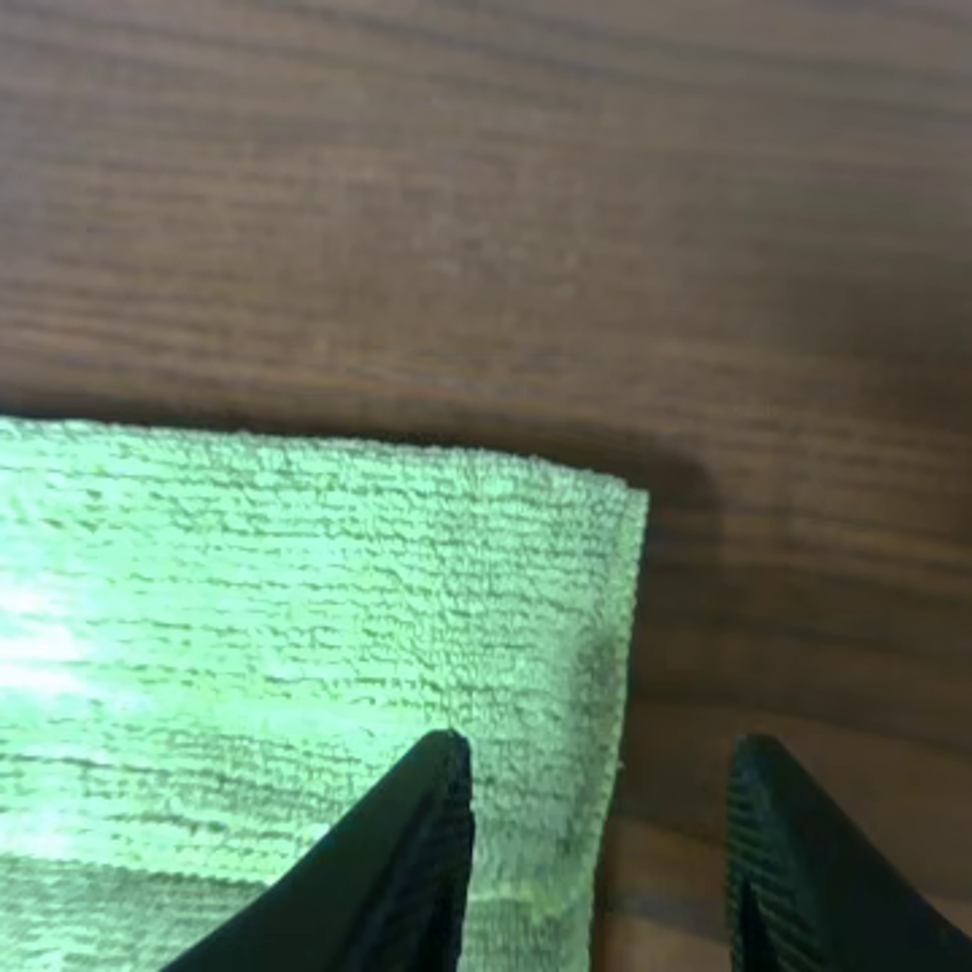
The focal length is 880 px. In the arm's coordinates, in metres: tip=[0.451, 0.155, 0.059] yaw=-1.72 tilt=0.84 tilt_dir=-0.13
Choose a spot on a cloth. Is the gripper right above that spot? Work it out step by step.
Cloth: pixel (114, 635)
Where the gripper would land: (599, 815)
Offset right in the image ~ -0.076 m
Offset up in the image ~ 0.025 m
Image right, in the arm's axes = (cos(yaw), sin(yaw)) = (cos(-1.72), sin(-1.72)) = (-0.149, -0.989)
Image up, in the arm's axes = (-sin(yaw), cos(yaw)) = (0.989, -0.149)
Move = offset right * image right + offset up * image up = -0.076 * (-0.149, -0.989) + 0.025 * (0.989, -0.149) = (0.036, 0.071) m
New position = tip + move = (0.451, 0.155) + (0.036, 0.071) = (0.487, 0.226) m
Length of the move = sqrt(0.036**2 + 0.071**2) = 0.080 m
Lined up (within 0.02 m)? 0.080 >= 0.02, so no
